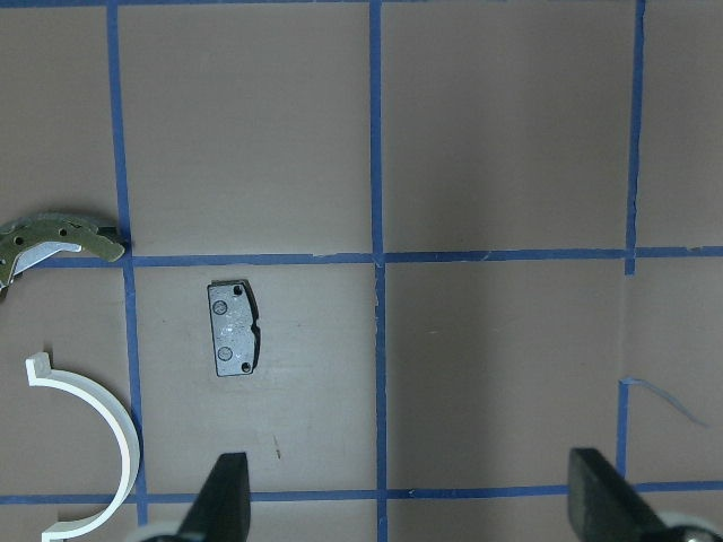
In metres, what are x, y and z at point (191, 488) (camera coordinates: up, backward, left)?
(-0.215, -0.524, 0.173)

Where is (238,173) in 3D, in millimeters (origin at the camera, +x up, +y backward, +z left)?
(94, -491, 118)

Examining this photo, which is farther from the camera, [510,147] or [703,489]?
[703,489]

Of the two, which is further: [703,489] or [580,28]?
[703,489]

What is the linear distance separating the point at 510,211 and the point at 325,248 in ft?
0.59

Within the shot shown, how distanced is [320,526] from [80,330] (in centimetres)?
30.6

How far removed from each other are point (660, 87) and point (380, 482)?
46.5 centimetres

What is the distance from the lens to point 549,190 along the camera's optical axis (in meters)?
0.50

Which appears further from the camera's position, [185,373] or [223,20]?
[185,373]

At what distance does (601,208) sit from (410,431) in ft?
0.93

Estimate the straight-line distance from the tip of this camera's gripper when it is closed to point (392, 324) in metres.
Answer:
0.35

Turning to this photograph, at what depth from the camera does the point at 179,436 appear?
0.52 meters

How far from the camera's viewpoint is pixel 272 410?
51.6 centimetres

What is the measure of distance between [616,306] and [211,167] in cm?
40.9

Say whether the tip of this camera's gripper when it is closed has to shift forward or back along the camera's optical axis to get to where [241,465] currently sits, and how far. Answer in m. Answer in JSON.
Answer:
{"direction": "back", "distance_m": 0.022}

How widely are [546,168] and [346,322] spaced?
0.24 meters

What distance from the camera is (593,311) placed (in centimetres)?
50.9

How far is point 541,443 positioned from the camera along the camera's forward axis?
20.57 inches

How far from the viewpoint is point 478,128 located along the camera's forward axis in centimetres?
48.9

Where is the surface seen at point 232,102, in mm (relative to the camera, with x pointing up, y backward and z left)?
(158, -484, 122)

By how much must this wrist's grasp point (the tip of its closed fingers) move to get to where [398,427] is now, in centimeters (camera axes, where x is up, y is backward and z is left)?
(-9.6, -35.9, -2.1)

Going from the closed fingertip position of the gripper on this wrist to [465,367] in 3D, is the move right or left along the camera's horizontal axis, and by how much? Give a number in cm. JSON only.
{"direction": "right", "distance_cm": 8.7}

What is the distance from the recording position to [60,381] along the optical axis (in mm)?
488

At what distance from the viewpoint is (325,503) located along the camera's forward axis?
1.728 feet

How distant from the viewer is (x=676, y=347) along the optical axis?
0.51 m
